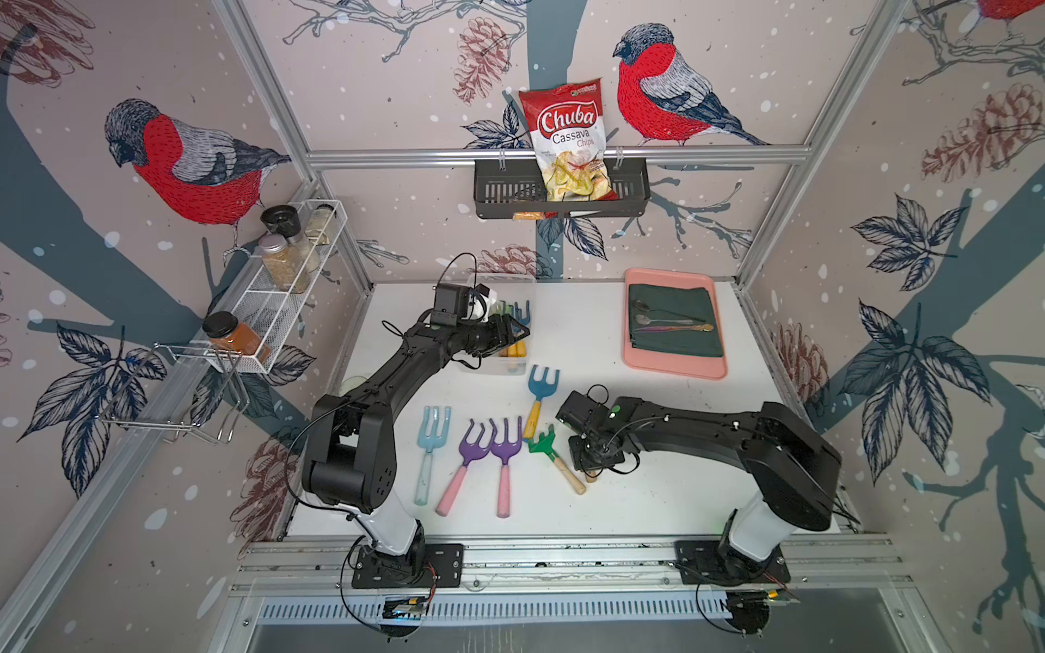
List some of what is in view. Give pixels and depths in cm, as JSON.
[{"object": "white wire shelf", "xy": [246, 329], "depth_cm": 63.7}, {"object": "aluminium frame post", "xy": [274, 72], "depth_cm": 81.5}, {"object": "black wire basket", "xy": [500, 186], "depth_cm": 96.2}, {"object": "metal spoon", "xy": [641, 318], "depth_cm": 111.0}, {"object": "orange spice jar", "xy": [223, 331], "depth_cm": 59.9}, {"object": "silver lid spice jar", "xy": [290, 271], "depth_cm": 74.2}]
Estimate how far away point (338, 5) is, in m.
0.746
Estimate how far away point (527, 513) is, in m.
0.803
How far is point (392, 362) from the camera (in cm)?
57.6
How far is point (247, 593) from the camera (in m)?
0.725
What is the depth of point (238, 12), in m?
0.720
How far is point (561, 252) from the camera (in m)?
1.226
